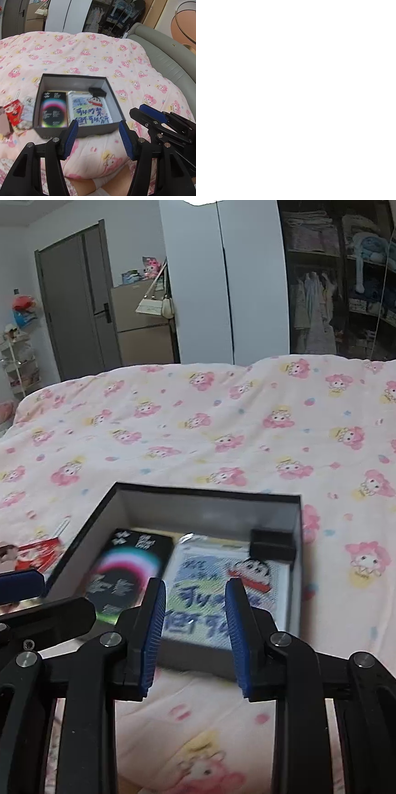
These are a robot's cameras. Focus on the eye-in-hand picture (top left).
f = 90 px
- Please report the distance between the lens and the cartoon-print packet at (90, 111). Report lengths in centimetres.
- ~36.7 centimetres
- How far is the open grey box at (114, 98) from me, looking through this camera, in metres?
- ~0.374 metres
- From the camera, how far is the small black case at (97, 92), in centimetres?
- ~42.1 centimetres
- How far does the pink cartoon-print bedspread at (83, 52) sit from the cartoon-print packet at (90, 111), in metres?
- ~0.557 metres
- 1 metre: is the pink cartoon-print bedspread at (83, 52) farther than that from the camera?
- No
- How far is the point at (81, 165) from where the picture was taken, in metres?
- ~0.239 metres
